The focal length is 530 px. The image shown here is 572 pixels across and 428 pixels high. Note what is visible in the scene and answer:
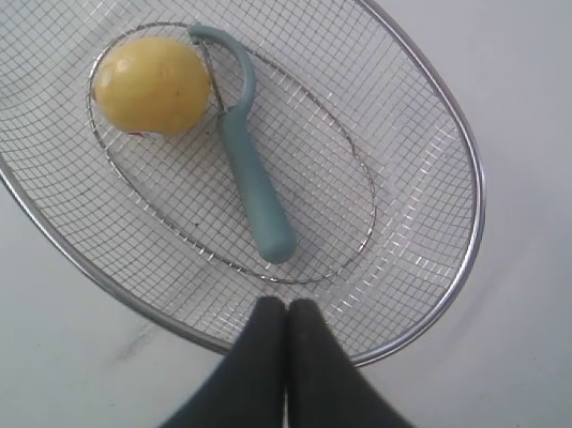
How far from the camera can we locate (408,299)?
334 millimetres

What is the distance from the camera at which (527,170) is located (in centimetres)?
34.9

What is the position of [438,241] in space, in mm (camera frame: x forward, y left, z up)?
(340, -98, -17)

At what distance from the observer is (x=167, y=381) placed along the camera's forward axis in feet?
1.057

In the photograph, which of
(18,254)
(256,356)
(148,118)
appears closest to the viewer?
(256,356)

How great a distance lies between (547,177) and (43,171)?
32.5 centimetres

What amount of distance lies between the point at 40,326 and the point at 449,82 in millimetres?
304

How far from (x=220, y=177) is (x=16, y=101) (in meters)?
0.137

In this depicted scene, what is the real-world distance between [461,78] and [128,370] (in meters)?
0.284

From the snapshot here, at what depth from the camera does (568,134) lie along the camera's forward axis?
1.161 ft

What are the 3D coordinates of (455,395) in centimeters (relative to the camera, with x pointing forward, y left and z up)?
(32.8, -10.4, -11.1)

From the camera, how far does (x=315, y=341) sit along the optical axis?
0.095 meters

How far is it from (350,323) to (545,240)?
0.138 metres

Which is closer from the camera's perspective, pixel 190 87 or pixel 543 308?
pixel 190 87

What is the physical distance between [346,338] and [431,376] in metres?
0.057

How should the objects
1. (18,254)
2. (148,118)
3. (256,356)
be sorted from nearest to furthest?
(256,356) → (148,118) → (18,254)

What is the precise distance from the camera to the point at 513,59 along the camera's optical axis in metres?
0.359

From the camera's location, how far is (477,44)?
1.178ft

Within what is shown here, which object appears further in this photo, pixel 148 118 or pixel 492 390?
pixel 492 390

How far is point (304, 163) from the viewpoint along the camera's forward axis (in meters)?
0.343

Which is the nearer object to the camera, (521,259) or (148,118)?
(148,118)

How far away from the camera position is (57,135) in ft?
1.106

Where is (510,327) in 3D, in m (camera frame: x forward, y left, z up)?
(0.335, -0.141, -0.072)
